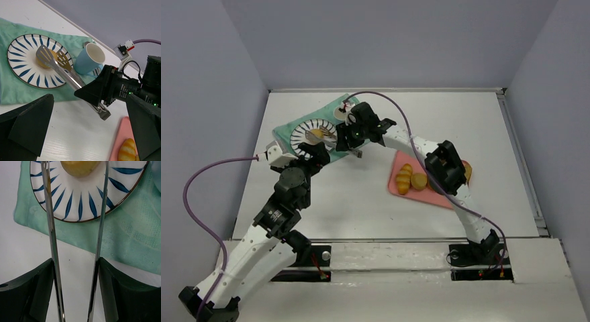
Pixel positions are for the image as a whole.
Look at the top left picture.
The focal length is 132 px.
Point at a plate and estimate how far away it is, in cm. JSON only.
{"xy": [20, 65], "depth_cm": 36.6}
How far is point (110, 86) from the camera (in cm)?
30.9
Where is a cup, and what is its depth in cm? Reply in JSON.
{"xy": [89, 63], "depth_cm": 43.1}
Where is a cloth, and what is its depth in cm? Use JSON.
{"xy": [1, 36], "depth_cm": 37.4}
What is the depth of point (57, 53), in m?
0.449
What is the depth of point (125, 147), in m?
0.433
